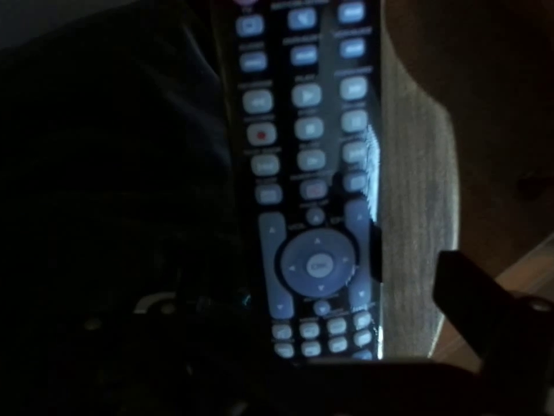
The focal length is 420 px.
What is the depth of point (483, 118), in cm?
82.4
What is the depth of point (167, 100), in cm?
24.3
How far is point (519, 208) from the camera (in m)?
0.853
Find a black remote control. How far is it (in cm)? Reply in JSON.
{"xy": [296, 45], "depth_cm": 12.0}
